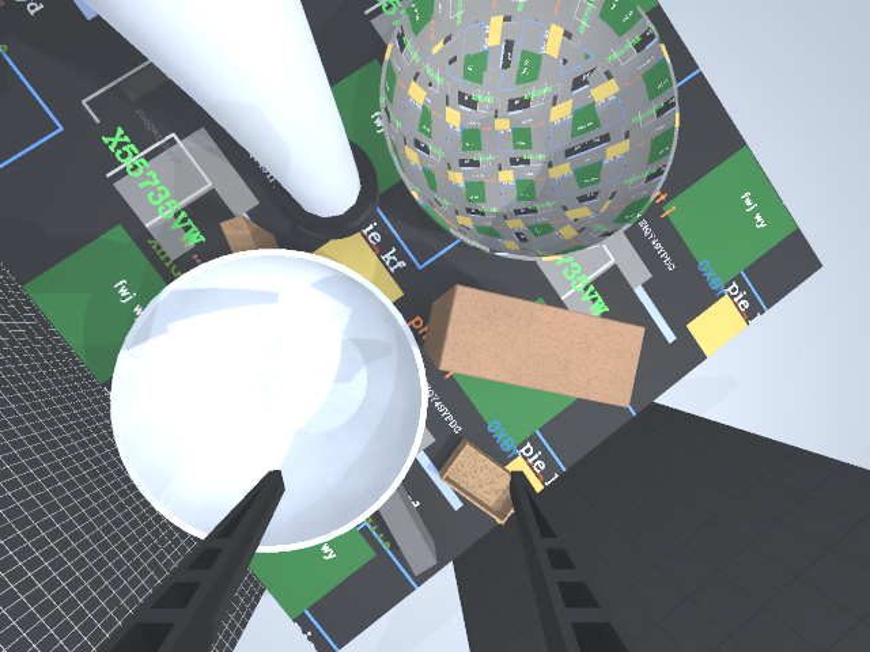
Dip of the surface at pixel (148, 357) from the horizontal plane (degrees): 79°
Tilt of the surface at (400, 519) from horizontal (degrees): 0°
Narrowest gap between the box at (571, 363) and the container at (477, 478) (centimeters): 7.8 centimeters
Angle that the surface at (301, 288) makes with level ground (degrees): 55°
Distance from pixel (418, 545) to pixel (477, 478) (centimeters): 7.8 centimeters
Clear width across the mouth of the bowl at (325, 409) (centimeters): 19.3 centimeters
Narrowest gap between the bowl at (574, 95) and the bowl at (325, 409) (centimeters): 6.2 centimeters
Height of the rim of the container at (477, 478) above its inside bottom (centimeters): 1.4 centimeters
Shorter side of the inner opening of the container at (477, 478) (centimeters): 3.7 centimeters
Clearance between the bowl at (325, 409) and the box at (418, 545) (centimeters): 2.3 centimeters
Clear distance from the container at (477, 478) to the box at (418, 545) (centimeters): 3.6 centimeters
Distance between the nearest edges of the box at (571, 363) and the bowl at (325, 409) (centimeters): 0.6 centimeters
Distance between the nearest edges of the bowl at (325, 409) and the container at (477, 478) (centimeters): 6.8 centimeters
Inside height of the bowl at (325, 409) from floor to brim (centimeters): 8.3 centimeters
